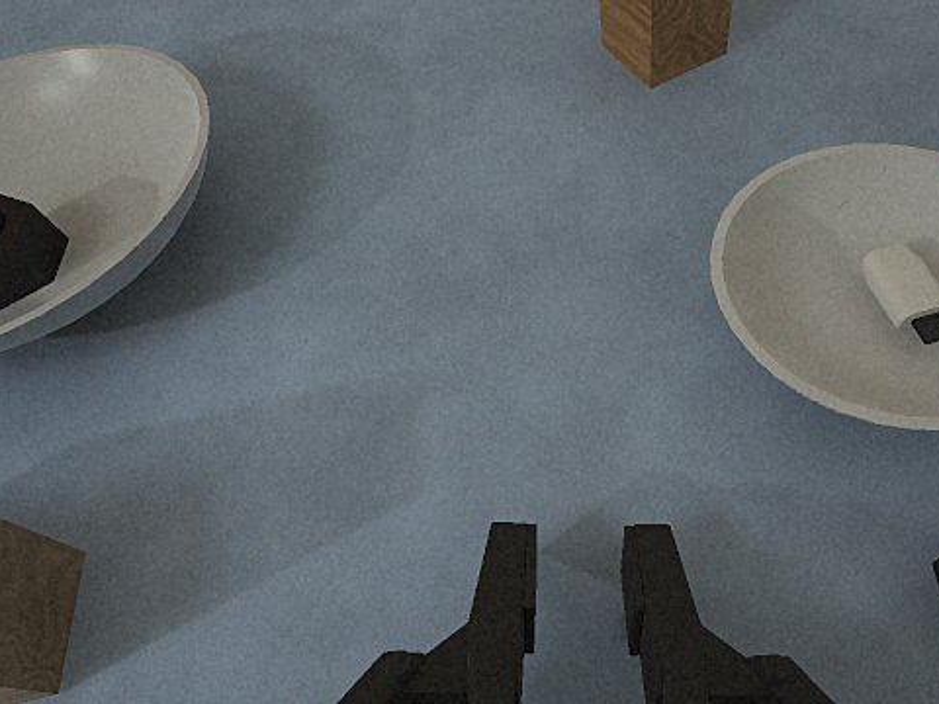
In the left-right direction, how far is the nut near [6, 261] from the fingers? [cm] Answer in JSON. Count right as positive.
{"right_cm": -17.2}
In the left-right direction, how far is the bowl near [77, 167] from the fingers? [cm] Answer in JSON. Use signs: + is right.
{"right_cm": -18.2}
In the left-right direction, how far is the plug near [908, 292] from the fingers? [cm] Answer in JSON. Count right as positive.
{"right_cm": 8.5}
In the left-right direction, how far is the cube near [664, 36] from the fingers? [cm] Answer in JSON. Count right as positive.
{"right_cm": 3.2}
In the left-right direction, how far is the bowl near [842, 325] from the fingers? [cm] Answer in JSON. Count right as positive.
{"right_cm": 7.1}
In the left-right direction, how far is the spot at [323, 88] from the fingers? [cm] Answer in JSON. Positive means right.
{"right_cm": -9.7}
